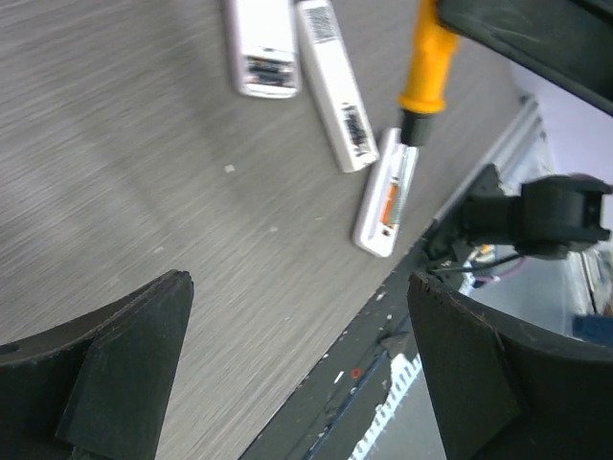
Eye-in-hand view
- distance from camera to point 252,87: 28.4 cm
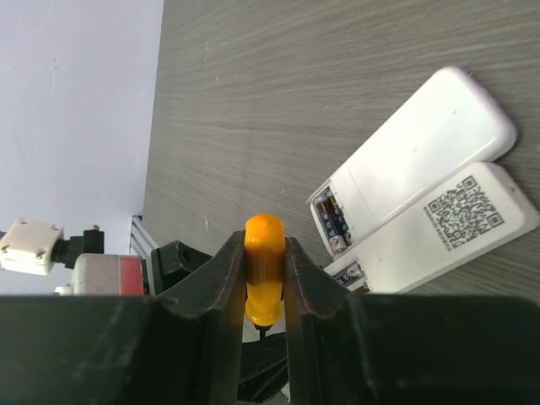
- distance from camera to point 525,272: 15.0 cm
